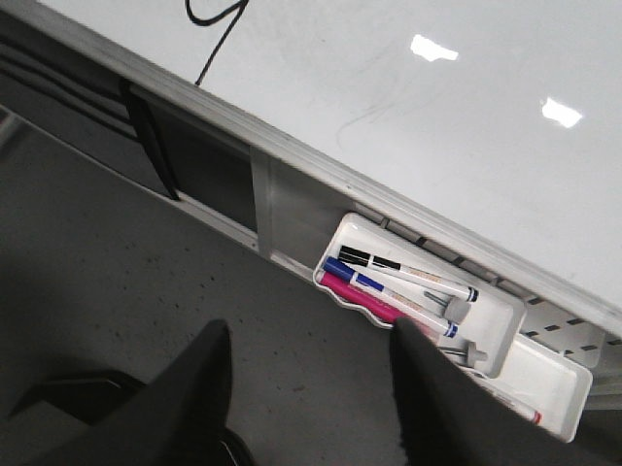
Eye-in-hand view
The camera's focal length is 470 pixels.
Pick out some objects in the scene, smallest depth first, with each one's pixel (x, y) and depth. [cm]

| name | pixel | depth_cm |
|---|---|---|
| blue marker | [442, 326] | 45.6 |
| pink marker | [385, 312] | 45.8 |
| white plastic tray | [494, 320] | 46.6 |
| black marker | [348, 254] | 47.5 |
| black cable | [105, 92] | 50.6 |
| white plastic tray | [557, 386] | 52.5 |
| black cable | [9, 59] | 55.9 |

